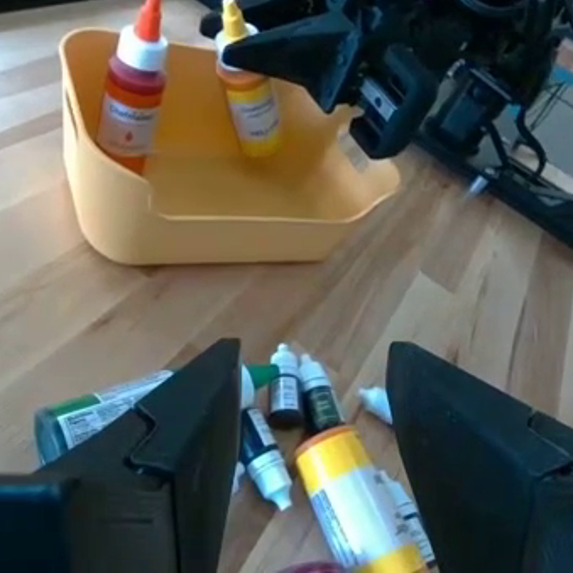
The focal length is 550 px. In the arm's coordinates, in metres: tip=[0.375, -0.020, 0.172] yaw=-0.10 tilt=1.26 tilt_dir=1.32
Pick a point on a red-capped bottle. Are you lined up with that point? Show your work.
Red-capped bottle: at (132, 88)
Spot straight below the gripper: below the picture
Error right in the picture ≈ -0.070 m
Error up in the picture ≈ 0.245 m
Picture right, in the arm's axes = (cos(yaw), sin(yaw)) = (cos(-0.10), sin(-0.10)) = (0.995, -0.100)
Picture up, in the arm's axes = (-sin(yaw), cos(yaw)) = (0.100, 0.995)
Move = error right × picture right + error up × picture up = -0.070 × (0.995, -0.100) + 0.245 × (0.100, 0.995) = (-0.045, 0.251) m
Goal = tip + move = (0.375, -0.020) + (-0.045, 0.251) = (0.330, 0.231) m
Length of the move = √((-0.045)² + 0.251²) = 0.255 m
Lined up (within 0.02 m)? 0.255 ≥ 0.02, so no
